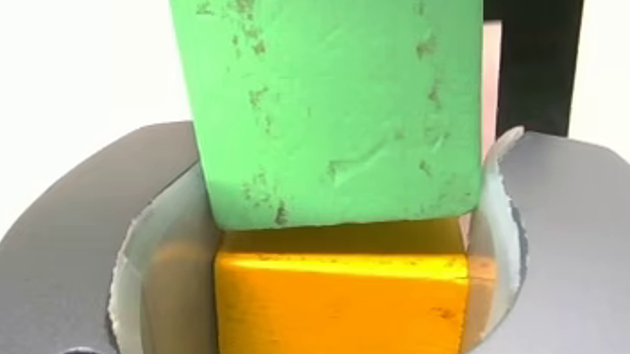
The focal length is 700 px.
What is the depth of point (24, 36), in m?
0.195
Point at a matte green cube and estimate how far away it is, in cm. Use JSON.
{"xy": [330, 67], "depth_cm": 8.9}
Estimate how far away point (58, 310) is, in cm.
8.0
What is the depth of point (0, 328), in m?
0.079
